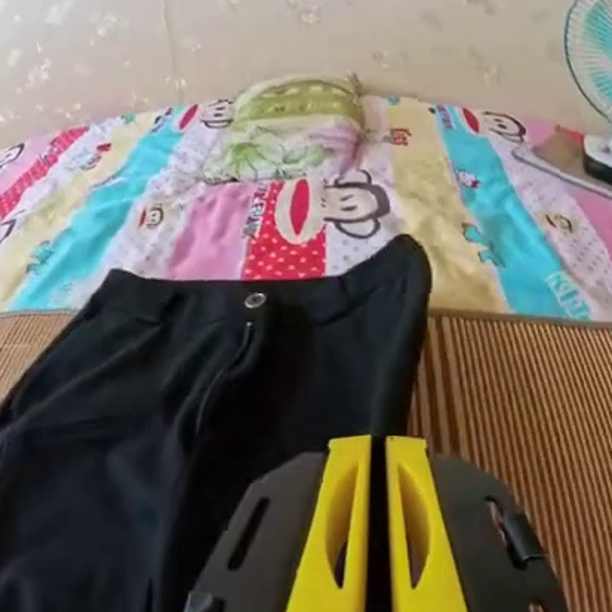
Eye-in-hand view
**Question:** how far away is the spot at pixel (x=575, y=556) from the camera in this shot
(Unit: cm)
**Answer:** approximately 23.4 cm

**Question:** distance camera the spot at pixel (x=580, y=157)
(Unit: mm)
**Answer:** approximately 788 mm

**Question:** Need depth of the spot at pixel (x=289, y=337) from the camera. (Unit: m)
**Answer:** approximately 0.390 m

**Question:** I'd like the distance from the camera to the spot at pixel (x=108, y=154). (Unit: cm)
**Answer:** approximately 87.3 cm

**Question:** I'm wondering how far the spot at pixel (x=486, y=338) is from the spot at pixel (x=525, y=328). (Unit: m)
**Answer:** approximately 0.054 m

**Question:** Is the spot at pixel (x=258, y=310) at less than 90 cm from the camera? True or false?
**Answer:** true

